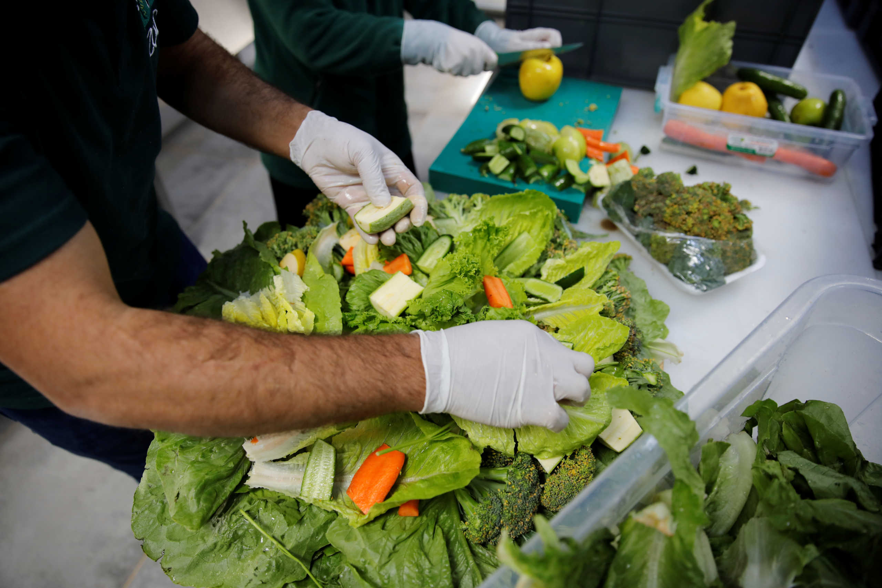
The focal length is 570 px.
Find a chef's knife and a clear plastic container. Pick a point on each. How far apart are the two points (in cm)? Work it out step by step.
Chef's knife: at (527, 54), depth: about 99.5 cm
Clear plastic container: at (766, 131), depth: about 90.1 cm
Difference in the image plane: about 39.9 cm
Depth difference = 99.5 - 90.1 = 9.4 cm
Total distance = sqrt(difference in the image plane^2 + depth difference^2) = sqrt(39.9^2 + 9.4^2) = 41.0 cm
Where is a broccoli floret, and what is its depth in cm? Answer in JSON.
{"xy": [507, 495], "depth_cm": 48.7}
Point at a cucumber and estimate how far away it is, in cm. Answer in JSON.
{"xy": [772, 83], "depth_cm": 95.6}
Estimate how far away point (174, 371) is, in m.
0.407
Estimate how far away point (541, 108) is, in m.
1.032
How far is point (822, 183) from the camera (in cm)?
90.2
